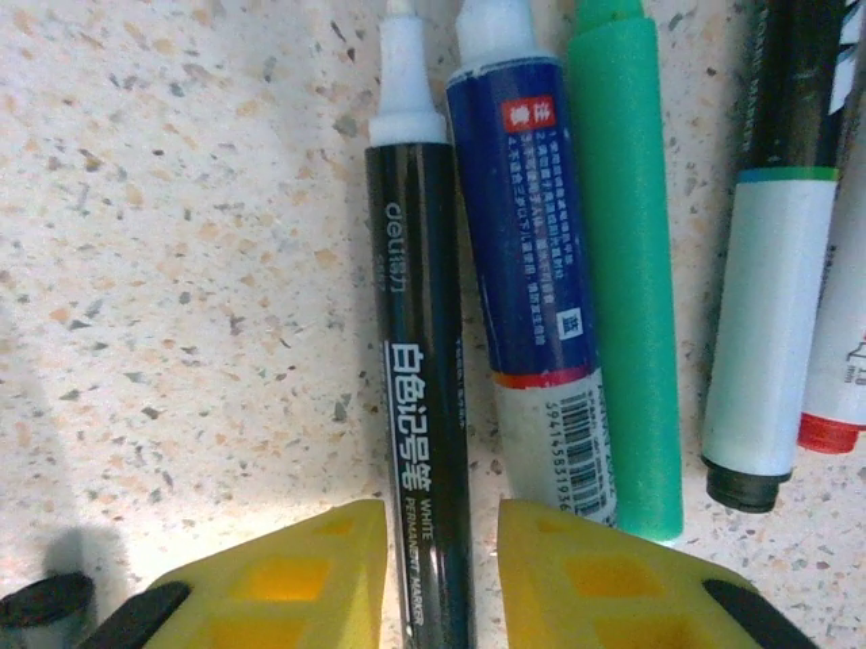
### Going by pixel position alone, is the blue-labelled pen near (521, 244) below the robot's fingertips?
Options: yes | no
no

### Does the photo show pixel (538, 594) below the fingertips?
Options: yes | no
yes

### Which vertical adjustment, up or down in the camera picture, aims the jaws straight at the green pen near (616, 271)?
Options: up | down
up

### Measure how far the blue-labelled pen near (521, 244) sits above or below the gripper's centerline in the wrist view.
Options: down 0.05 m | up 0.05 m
up 0.05 m

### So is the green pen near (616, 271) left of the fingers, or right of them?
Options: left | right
right

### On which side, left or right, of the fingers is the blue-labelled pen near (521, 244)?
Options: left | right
right

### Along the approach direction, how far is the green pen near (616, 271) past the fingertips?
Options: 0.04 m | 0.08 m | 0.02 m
0.02 m

